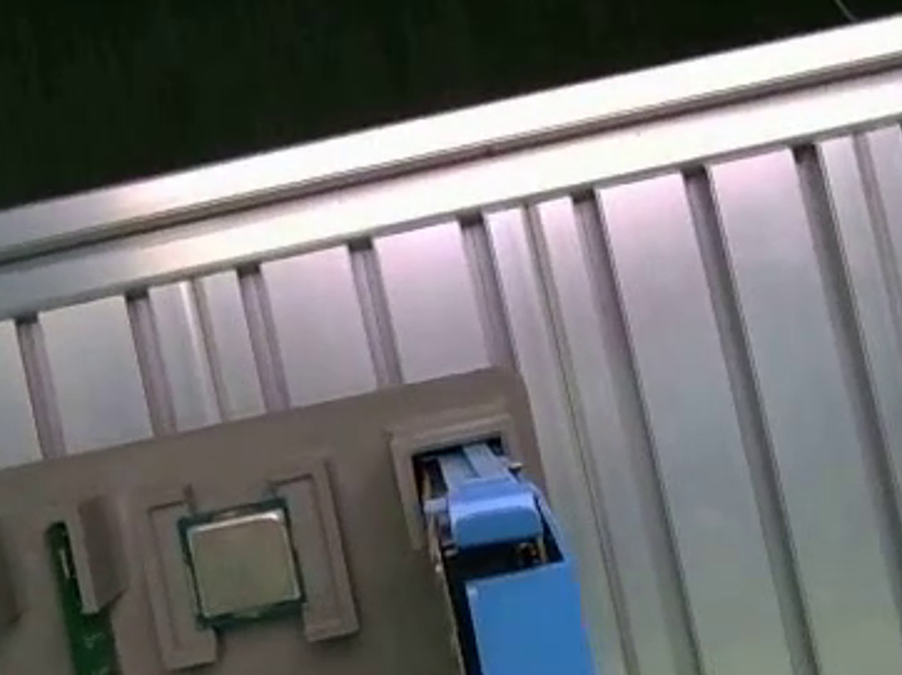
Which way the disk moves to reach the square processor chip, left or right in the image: left.
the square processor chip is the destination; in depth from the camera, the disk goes farther
